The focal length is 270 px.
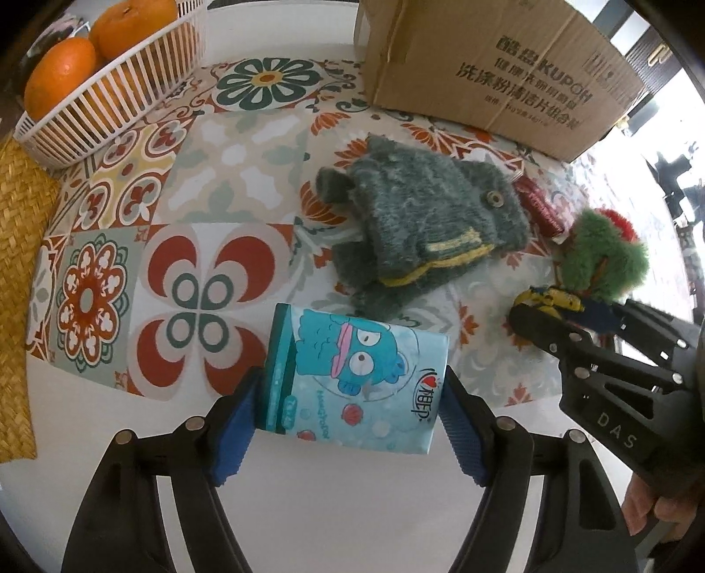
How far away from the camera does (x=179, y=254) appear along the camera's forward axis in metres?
0.13

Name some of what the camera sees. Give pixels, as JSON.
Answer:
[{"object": "mat", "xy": [22, 273]}]

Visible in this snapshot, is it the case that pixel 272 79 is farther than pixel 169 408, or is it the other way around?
pixel 272 79

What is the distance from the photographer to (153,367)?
114 millimetres

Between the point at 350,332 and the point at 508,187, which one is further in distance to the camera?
the point at 508,187

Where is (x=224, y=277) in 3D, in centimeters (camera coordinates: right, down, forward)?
(-6.4, -1.1, 13.0)

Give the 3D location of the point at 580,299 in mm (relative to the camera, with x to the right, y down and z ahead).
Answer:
(139, 0, 119)

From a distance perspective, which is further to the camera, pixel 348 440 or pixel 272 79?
pixel 272 79

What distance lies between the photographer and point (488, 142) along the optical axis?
181 mm

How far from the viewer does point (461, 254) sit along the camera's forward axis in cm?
11.4

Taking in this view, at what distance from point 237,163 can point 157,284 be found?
0.09 meters

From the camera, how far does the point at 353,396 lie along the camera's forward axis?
0.313ft

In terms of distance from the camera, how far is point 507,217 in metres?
0.14

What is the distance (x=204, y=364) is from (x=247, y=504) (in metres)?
0.08

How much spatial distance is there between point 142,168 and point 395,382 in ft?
0.69

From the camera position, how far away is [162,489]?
0.10m

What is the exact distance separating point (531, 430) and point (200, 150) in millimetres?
291

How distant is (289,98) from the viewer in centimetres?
16.3
